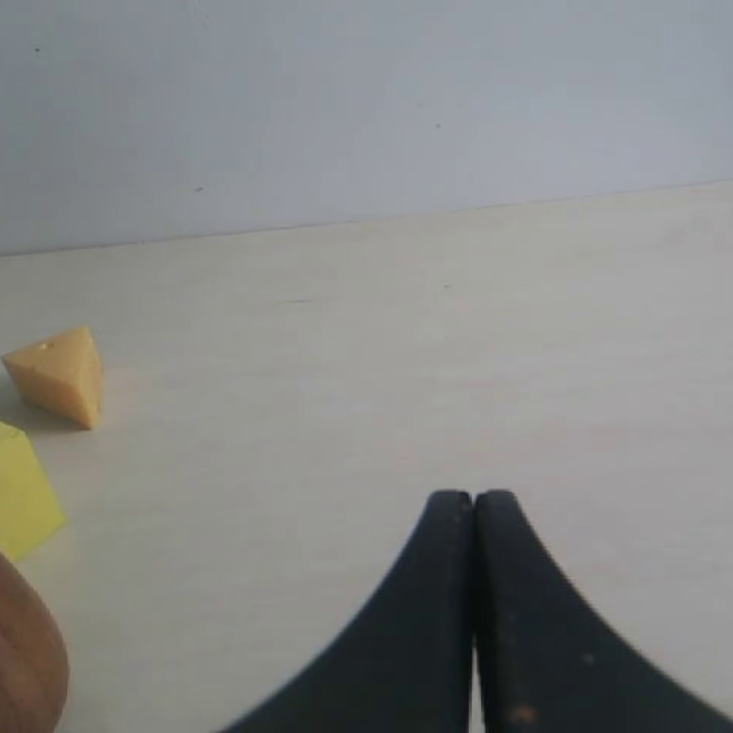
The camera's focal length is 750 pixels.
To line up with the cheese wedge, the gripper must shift left.
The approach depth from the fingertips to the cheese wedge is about 28.4cm.
